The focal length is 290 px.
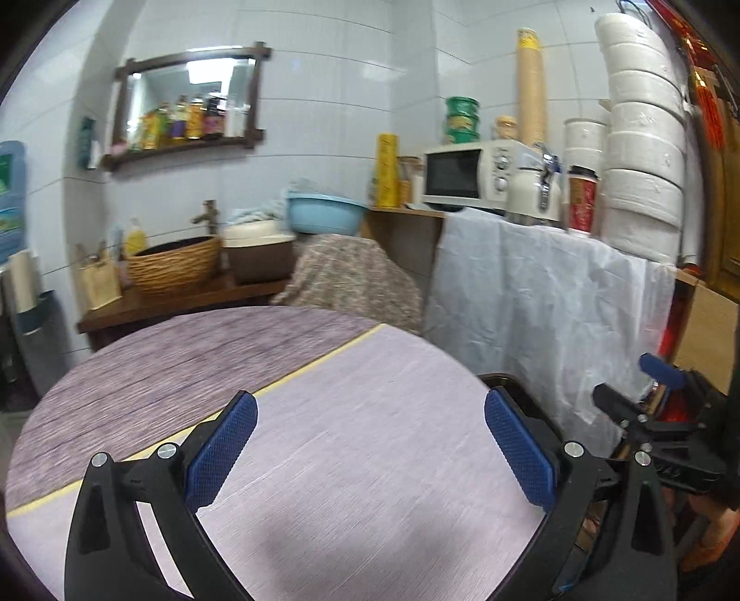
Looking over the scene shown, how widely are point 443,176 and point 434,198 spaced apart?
100mm

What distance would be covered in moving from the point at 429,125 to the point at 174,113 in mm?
1142

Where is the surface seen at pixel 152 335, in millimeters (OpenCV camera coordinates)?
(-470, 57, 475)

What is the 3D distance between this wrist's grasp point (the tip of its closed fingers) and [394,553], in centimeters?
17.0

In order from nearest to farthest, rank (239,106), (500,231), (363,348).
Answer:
(363,348), (500,231), (239,106)

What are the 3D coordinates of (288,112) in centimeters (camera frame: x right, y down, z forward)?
(-39.1, -92.9, 105.9)

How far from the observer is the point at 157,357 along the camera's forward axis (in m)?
0.409

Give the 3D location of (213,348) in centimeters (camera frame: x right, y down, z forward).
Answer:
(-28.8, 7.2, 45.7)

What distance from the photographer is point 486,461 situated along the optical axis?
0.257m

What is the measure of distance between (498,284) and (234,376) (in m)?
0.684

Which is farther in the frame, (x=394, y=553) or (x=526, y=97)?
(x=526, y=97)

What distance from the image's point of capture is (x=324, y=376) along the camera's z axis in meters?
0.407

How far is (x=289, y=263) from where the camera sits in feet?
2.876

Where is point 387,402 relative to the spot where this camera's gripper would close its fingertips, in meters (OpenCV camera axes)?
(0.021, 0.087, 0.227)

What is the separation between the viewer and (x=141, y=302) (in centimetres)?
69.0

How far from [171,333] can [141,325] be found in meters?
0.350

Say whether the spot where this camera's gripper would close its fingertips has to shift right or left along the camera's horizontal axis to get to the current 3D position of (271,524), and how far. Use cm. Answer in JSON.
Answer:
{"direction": "left", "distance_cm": 8.8}

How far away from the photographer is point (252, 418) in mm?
104

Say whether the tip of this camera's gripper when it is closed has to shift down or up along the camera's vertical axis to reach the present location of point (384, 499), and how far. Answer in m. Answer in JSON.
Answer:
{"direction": "down", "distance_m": 0.142}

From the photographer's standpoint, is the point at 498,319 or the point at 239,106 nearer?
the point at 498,319

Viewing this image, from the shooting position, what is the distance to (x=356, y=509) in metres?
0.210

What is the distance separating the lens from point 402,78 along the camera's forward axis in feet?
3.753

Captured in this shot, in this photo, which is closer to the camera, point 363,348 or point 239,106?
point 363,348

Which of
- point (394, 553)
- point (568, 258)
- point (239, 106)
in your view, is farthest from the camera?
point (239, 106)

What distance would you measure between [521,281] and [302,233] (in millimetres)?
779

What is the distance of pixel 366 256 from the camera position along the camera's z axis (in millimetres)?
1004

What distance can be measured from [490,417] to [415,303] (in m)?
1.095
